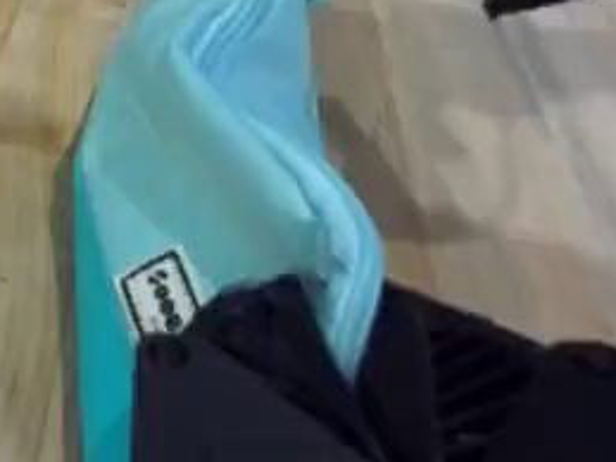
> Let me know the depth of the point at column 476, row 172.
41.9 cm.
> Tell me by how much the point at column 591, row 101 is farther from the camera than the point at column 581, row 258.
12.2 cm.
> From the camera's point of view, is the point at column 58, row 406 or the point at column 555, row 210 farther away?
The point at column 555, row 210.
